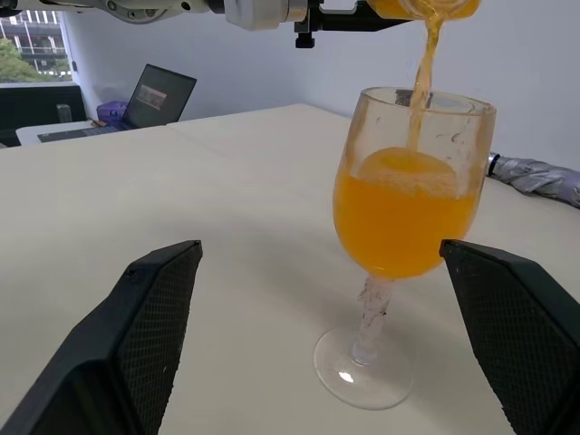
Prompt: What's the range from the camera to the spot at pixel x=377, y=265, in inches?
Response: Estimated at 7.1 inches.

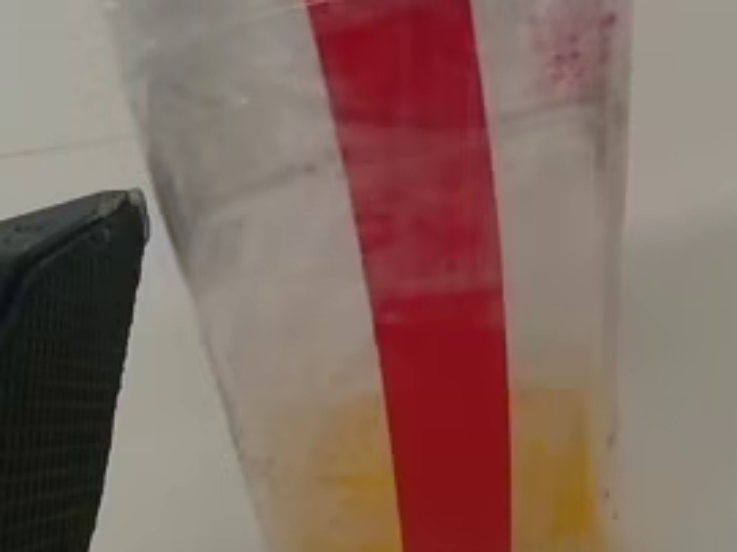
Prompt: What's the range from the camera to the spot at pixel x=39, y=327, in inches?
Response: Estimated at 3.1 inches.

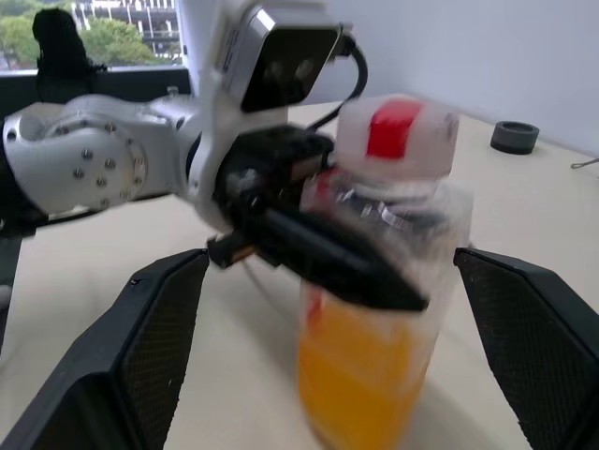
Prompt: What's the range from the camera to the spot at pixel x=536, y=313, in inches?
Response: Estimated at 2.8 inches.

